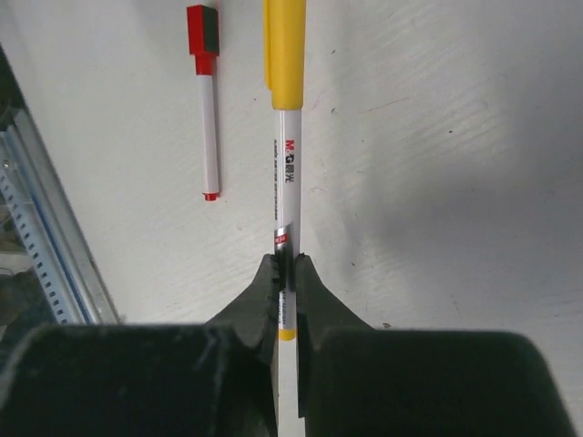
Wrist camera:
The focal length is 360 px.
camera to the spot at pixel (282, 266) distance pls
[cm] Answer: 13.4
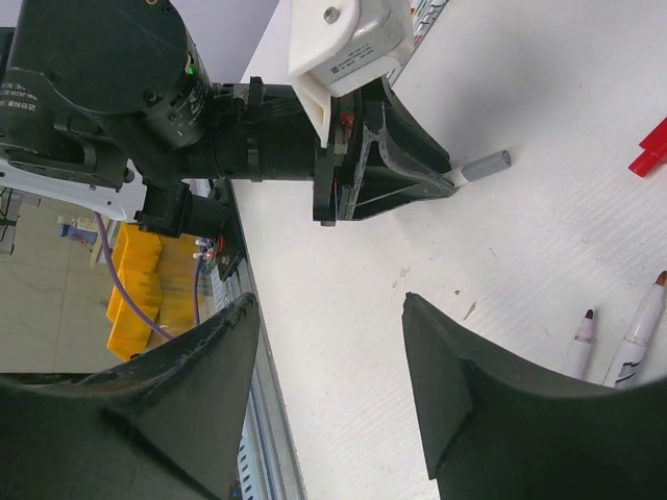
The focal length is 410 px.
camera to the spot at pixel (397, 389) distance pls
[cm] Answer: 30.5
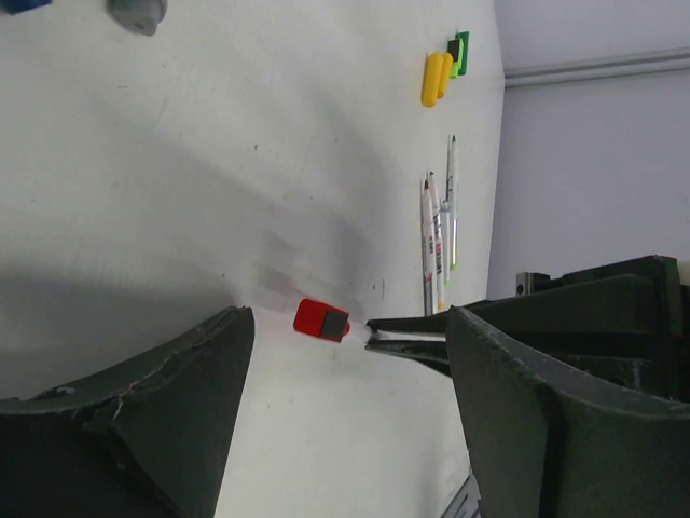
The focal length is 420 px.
camera to the spot at pixel (536, 128) distance pls
[cm] Answer: 78.2
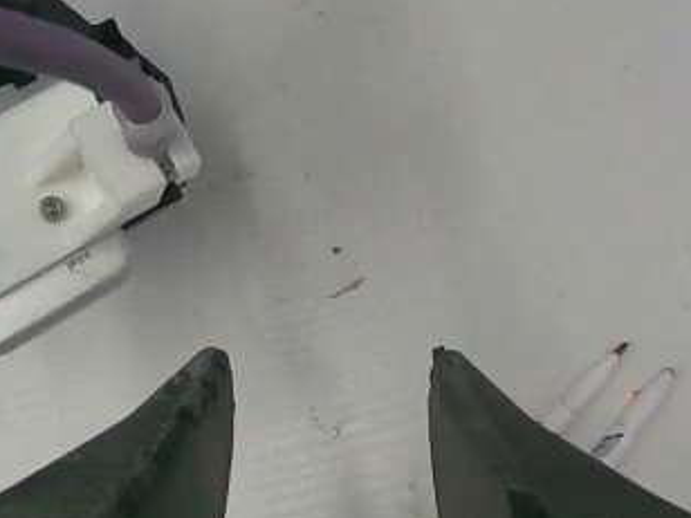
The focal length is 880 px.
camera to the spot at pixel (508, 180) distance pls
[cm] Answer: 36.0
